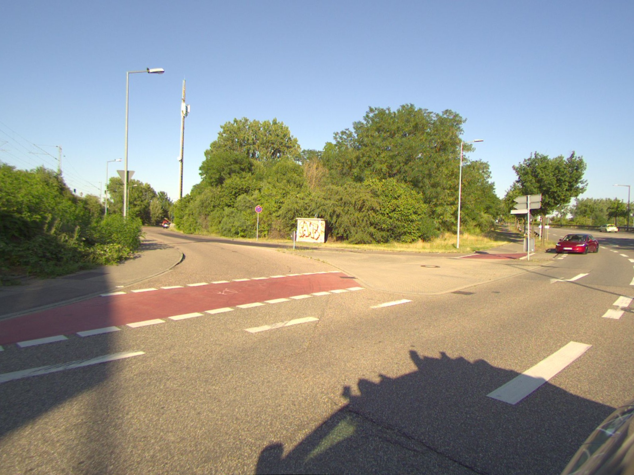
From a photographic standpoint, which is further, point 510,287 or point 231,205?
point 231,205

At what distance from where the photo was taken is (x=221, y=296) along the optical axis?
819 centimetres

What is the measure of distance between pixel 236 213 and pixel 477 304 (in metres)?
35.0

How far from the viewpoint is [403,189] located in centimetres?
3523

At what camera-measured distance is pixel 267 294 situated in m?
8.59

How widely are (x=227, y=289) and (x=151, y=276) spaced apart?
286 cm

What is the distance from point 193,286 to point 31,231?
5793 mm

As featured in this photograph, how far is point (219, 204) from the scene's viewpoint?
42.8 m

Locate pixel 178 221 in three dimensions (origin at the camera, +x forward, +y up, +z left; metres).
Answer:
(58.64, 2.34, 21.09)

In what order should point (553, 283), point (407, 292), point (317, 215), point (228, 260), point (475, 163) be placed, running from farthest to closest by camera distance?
1. point (475, 163)
2. point (317, 215)
3. point (228, 260)
4. point (553, 283)
5. point (407, 292)

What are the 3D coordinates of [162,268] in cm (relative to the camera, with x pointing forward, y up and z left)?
(1208, -94, 484)

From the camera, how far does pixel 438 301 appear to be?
28.5 feet

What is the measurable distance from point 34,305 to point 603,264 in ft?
71.2

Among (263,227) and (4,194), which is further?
(263,227)

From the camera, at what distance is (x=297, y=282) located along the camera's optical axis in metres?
10.6

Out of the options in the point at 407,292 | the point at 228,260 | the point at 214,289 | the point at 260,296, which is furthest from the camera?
the point at 228,260

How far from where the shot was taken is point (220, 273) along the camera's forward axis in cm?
1166

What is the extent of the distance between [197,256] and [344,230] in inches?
777

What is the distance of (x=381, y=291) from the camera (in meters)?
9.61

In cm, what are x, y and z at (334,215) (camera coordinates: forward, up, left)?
(3384, 184, -148)

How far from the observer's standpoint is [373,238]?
111 ft

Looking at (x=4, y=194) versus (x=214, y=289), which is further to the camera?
(x=4, y=194)

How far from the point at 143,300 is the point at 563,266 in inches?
669
